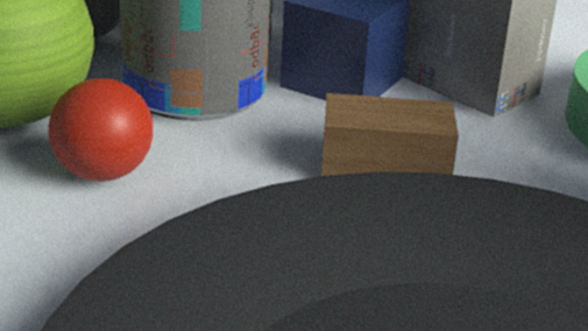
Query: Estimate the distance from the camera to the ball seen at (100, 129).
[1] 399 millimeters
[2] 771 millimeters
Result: 1
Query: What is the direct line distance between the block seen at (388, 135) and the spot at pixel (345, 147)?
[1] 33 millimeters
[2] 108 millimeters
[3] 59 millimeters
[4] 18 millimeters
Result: 4
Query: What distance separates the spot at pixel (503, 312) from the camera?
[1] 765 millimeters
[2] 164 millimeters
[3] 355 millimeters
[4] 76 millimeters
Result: 3
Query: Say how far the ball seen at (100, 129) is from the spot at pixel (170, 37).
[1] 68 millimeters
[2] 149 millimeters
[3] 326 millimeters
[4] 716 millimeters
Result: 1
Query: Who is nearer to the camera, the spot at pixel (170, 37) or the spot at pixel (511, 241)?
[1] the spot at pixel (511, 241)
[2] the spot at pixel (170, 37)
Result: 1
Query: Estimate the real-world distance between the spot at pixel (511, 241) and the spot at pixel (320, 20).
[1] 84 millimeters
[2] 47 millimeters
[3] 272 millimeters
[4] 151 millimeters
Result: 4
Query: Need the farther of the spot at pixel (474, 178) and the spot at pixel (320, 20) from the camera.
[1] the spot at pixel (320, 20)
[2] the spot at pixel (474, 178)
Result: 1
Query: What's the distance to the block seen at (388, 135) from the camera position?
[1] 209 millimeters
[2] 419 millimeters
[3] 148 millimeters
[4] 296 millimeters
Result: 2
